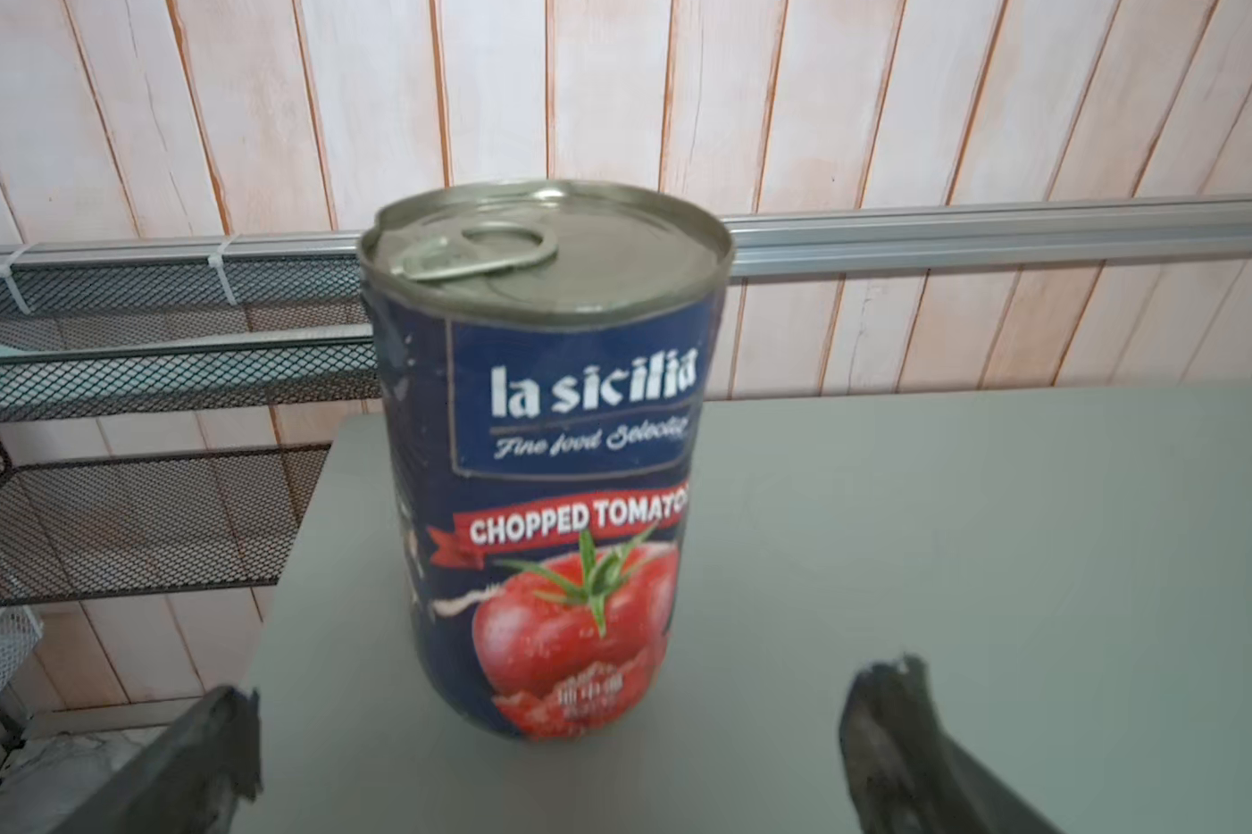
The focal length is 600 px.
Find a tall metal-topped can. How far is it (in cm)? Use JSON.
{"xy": [545, 293], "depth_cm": 10.0}
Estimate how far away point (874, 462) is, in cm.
23.1
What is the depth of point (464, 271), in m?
0.105
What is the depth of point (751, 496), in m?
0.215
